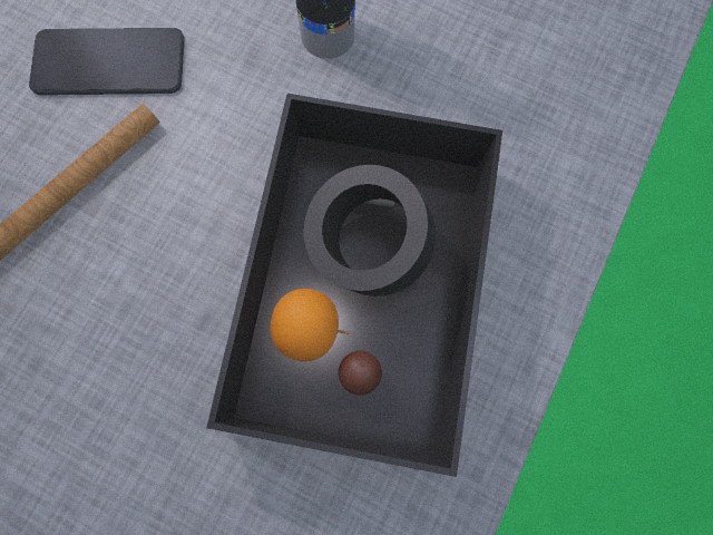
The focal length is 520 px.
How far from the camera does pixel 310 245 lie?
1.494 ft

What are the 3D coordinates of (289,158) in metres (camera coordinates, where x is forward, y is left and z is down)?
(0.514, 0.067, -0.108)

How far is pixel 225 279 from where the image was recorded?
1.681ft

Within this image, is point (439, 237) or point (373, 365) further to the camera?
point (439, 237)

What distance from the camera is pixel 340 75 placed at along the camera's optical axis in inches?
22.22

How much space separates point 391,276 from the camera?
430 millimetres

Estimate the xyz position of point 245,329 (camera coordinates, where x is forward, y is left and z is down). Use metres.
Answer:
(0.460, 0.098, 0.055)

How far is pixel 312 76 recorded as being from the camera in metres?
0.564

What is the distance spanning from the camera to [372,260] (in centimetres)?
51.5

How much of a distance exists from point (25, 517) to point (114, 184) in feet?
1.051

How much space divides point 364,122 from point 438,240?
0.136 meters

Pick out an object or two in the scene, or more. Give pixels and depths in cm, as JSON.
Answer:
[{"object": "phone", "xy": [107, 61], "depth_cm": 55.6}, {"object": "ball", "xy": [360, 372], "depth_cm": 45.2}]

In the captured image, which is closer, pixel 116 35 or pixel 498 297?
pixel 498 297

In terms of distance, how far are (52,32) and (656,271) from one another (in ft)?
4.909

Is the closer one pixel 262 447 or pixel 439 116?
pixel 262 447

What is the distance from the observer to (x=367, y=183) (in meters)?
0.449

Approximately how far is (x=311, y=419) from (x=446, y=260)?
201mm

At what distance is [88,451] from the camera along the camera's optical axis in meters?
0.475
